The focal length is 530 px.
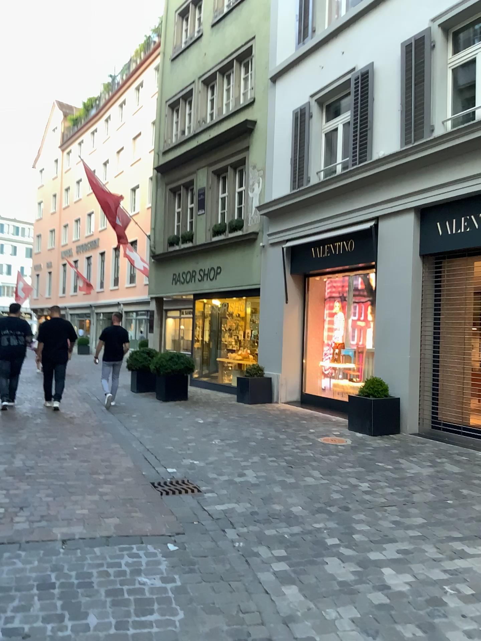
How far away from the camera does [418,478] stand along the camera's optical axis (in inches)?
193

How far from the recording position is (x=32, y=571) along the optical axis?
2.81m

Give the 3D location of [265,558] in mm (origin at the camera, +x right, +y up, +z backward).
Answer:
(155, -1456, -3164)

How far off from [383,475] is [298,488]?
3.02 feet

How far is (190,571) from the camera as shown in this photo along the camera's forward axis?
295cm

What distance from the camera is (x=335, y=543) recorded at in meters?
3.42

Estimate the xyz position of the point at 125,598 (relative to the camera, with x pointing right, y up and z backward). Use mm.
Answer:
(-556, -1388, -2592)

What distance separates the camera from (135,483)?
455 cm

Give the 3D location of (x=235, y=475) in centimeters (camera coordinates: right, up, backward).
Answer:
(-4, -149, -488)

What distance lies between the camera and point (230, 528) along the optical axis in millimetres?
3635

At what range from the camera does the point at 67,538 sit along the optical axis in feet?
10.8

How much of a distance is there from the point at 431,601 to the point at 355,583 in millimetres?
386

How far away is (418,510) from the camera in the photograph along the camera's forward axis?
408 cm

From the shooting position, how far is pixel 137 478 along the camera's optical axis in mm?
4707
